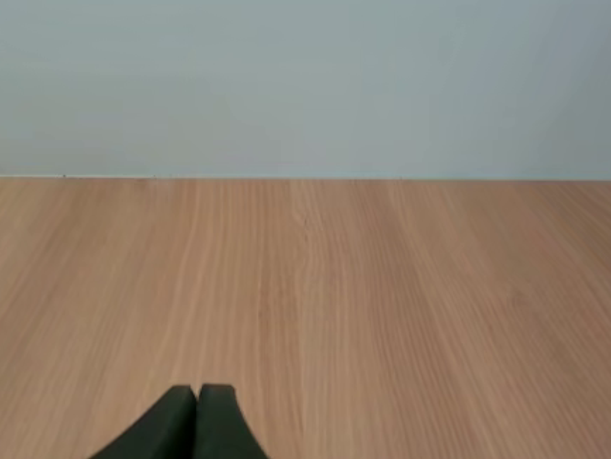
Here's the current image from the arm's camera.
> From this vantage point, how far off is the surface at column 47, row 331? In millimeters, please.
314 millimeters.
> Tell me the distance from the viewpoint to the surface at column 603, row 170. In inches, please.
20.4 inches.
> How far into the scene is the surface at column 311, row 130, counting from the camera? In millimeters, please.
478 millimeters.
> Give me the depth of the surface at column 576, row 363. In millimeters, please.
317 millimeters.
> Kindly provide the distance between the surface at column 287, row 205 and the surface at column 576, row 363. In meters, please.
0.241 meters.
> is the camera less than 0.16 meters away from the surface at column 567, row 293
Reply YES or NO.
NO.
